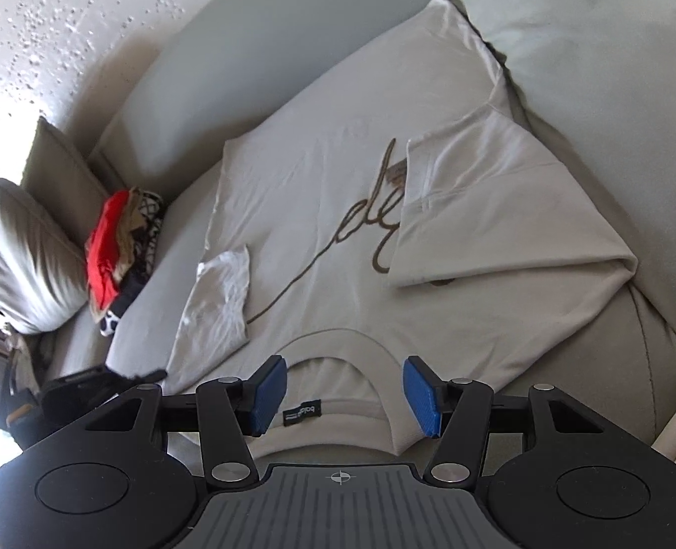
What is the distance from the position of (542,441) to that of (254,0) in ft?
2.299

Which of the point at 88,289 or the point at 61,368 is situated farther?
the point at 61,368

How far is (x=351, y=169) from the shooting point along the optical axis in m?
0.346

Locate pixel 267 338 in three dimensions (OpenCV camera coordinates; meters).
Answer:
(-0.056, 0.050, 0.286)

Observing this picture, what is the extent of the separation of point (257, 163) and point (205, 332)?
0.269 m

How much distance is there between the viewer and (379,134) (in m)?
0.347

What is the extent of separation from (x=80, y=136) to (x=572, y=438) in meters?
1.209

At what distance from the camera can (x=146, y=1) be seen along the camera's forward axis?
0.567m

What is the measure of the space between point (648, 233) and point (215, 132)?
2.400ft

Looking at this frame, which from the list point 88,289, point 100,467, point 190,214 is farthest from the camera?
point 88,289

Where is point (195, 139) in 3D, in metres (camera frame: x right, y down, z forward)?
(-0.302, -0.286, 0.710)

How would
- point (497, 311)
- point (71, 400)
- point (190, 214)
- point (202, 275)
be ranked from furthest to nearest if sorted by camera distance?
1. point (190, 214)
2. point (202, 275)
3. point (71, 400)
4. point (497, 311)

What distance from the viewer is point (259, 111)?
25.14 inches

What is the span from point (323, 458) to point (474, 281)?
0.136 m

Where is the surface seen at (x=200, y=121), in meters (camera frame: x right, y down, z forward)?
(-0.284, -0.315, 0.679)

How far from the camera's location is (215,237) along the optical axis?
1.572 ft

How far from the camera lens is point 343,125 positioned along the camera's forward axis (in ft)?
1.319

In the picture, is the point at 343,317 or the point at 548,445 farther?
the point at 343,317

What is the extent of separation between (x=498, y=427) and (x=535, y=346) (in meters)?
0.089

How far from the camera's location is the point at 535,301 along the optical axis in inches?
6.54

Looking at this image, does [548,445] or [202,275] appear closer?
[548,445]

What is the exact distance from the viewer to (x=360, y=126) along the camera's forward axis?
37.7 centimetres

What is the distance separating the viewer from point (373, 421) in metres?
0.192
